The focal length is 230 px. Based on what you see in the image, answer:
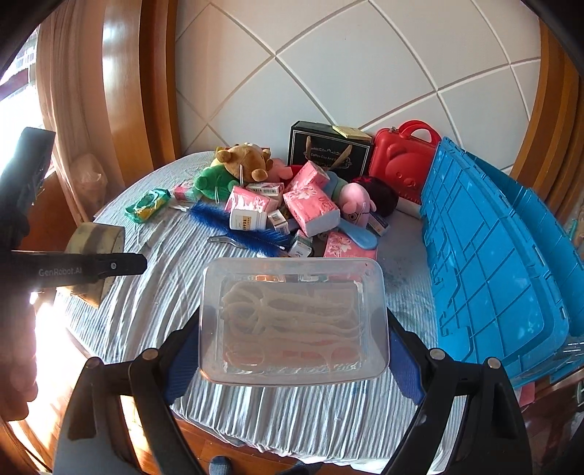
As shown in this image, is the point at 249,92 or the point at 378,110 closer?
the point at 378,110

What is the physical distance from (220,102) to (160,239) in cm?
63.9

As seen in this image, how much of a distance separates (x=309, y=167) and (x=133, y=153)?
915 mm

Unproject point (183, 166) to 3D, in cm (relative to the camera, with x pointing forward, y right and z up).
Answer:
(80.6, -44.5, 33.3)

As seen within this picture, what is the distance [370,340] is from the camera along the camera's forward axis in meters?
0.089

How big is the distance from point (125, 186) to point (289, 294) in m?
1.389

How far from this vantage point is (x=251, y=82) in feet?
2.258

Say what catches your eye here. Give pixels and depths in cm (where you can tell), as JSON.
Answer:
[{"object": "red case", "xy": [405, 161], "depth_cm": 60.8}, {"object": "striped grey cloth", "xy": [172, 292], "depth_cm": 41.7}, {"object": "black box", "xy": [329, 152], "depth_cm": 70.1}, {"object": "blue crate", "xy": [489, 270]}, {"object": "white pill bottle", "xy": [247, 219], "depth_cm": 47.0}, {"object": "clear plastic box", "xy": [294, 318]}]

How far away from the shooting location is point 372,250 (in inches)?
18.87

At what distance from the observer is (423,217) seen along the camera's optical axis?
540 millimetres

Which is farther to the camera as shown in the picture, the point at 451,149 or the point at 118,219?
the point at 118,219

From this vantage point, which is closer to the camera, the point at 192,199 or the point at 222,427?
the point at 222,427

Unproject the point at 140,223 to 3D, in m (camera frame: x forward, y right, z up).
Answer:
(0.551, -0.445, 0.071)

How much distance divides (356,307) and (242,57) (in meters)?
0.939

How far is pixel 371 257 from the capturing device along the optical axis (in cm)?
46.7

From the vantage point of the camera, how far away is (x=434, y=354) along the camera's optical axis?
0.067 meters

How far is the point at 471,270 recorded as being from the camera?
10.70 inches

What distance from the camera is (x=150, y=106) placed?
695 millimetres
